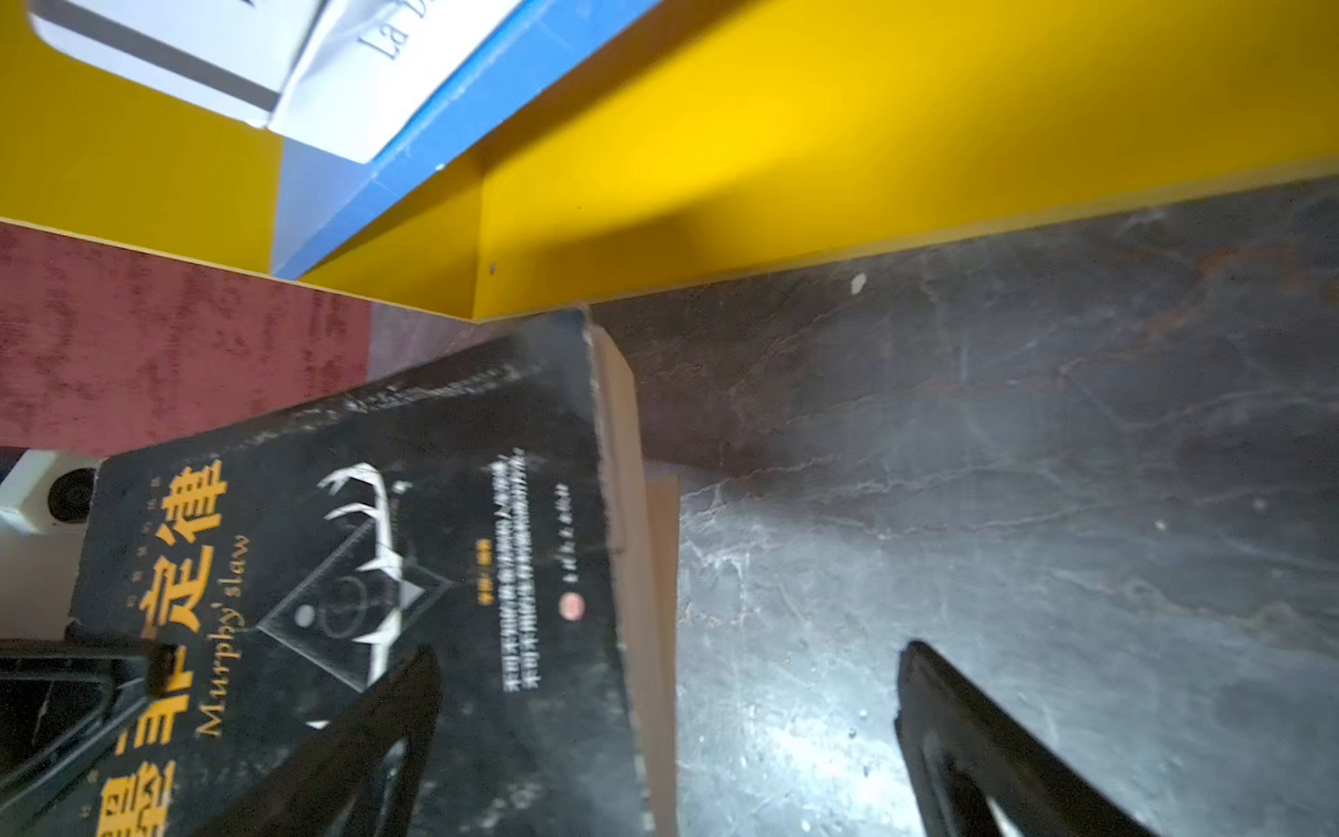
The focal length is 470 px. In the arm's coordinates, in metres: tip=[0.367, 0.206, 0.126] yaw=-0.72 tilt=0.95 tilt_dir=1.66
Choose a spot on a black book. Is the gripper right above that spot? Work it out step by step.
Black book: at (420, 510)
Going straight down, the gripper lands at: (881, 589)
Offset right in the picture: about -0.089 m
Offset up in the picture: about 0.027 m
Picture right, in the arm's axes = (cos(yaw), sin(yaw)) = (cos(-0.72), sin(-0.72)) = (0.752, -0.659)
Picture up, in the arm's axes = (-sin(yaw), cos(yaw)) = (0.659, 0.752)
Move = offset right * picture right + offset up * picture up = -0.089 * (0.752, -0.659) + 0.027 * (0.659, 0.752) = (-0.049, 0.079) m
Target = tip + move = (0.367, 0.206) + (-0.049, 0.079) = (0.318, 0.285) m
Distance to move = sqrt((-0.049)^2 + 0.079^2) = 0.093 m
Lined up (within 0.02 m)? 0.093 >= 0.02, so no
